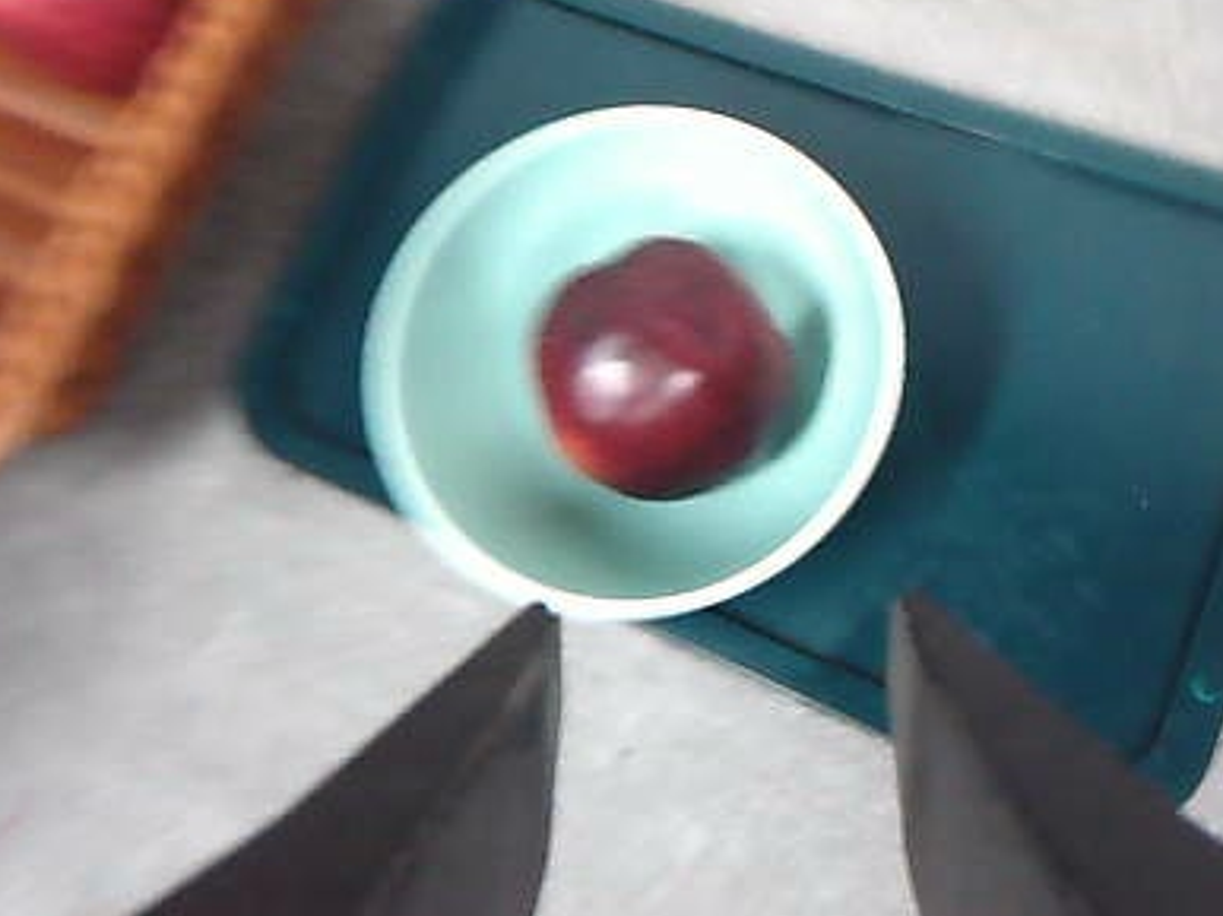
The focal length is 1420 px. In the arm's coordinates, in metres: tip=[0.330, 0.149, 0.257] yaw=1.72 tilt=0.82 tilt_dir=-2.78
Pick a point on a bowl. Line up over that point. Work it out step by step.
Bowl: pixel (441, 435)
Spot straight below the gripper: (939, 839)
Offset right in the image ≈ -0.106 m
Offset up in the image ≈ 0.086 m
Image right, in the arm's axes = (cos(yaw), sin(yaw)) = (cos(1.72), sin(1.72)) = (-0.149, 0.989)
Image up, in the arm's axes = (-sin(yaw), cos(yaw)) = (-0.989, -0.149)
Move = offset right × image right + offset up × image up = -0.106 × (-0.149, 0.989) + 0.086 × (-0.989, -0.149) = (-0.069, -0.118) m
Goal = tip + move = (0.330, 0.149) + (-0.069, -0.118) = (0.261, 0.031) m
Distance to move = √((-0.069)² + (-0.118)²) = 0.137 m
Already lined up (within 0.02 m)? 0.137 ≥ 0.02, so no
